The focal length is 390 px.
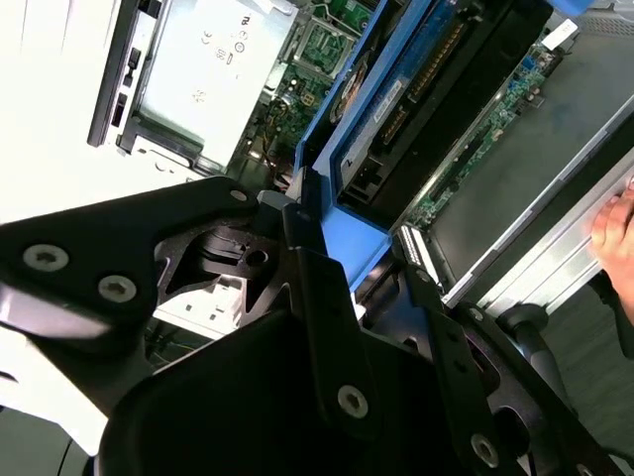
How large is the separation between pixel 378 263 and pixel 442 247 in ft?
1.086

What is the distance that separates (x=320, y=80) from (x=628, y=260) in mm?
442

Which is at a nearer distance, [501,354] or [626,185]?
[501,354]

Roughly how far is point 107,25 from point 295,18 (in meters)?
0.123

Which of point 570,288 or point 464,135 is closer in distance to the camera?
point 464,135

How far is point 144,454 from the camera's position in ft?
0.169

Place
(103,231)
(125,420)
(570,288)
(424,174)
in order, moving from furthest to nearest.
(570,288) > (424,174) > (103,231) > (125,420)

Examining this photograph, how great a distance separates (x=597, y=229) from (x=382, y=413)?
0.571 metres

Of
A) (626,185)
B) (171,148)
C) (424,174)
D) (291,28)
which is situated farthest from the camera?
(626,185)

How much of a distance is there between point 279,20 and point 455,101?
0.187m

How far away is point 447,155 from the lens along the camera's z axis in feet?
0.425

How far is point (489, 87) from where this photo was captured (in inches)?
4.64

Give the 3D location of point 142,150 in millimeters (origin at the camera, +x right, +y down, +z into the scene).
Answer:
(-132, -65, 296)

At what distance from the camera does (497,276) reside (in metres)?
0.350

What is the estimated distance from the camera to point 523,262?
555mm

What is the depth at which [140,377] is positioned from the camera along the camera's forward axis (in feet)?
0.220

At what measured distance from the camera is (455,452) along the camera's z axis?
0.067 m

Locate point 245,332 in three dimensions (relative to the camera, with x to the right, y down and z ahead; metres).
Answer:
(-0.014, 0.019, 0.077)

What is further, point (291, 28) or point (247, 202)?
point (291, 28)

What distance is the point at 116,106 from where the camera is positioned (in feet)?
0.928

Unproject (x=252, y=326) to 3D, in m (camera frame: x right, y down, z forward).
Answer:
(-0.013, 0.019, 0.080)

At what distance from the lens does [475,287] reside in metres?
0.359

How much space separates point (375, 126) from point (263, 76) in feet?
0.578
